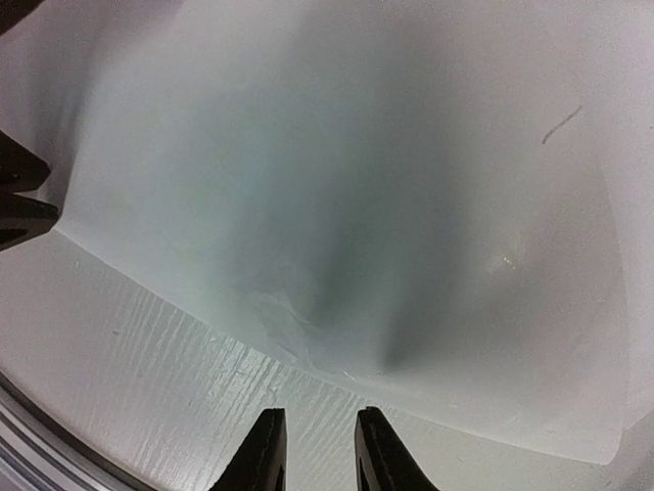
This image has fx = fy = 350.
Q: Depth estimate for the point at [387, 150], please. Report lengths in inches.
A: 5 inches
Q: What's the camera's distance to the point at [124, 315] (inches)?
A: 6 inches
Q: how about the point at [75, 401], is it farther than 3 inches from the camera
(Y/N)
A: Y
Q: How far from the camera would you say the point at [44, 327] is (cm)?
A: 15 centimetres
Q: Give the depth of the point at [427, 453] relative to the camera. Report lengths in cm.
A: 15 centimetres
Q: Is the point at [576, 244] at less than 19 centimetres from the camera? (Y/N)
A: Y
